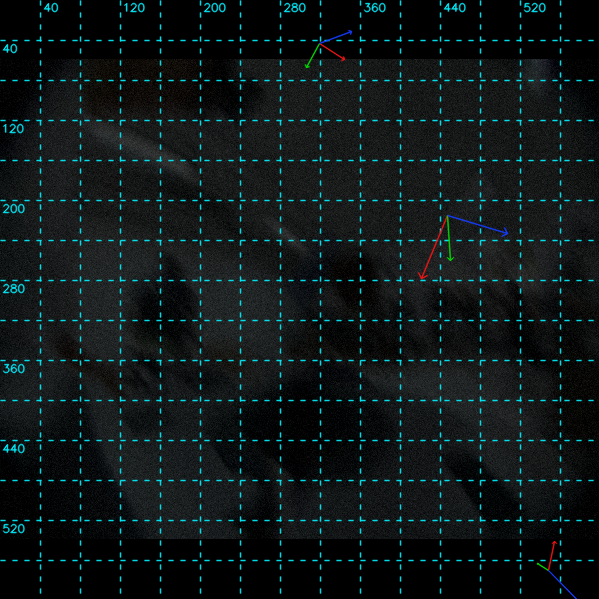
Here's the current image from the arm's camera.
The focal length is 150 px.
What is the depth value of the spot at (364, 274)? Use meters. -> 3.88 meters.
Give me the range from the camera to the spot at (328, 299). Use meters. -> 4.62 meters.
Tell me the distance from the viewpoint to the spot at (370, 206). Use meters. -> 2.17 meters.
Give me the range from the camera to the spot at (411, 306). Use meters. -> 2.88 meters.
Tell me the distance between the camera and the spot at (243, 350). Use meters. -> 2.10 meters.
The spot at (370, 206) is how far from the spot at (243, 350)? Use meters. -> 3.14 meters.
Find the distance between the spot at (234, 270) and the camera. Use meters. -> 2.94 meters.
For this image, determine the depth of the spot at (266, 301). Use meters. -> 3.58 meters.
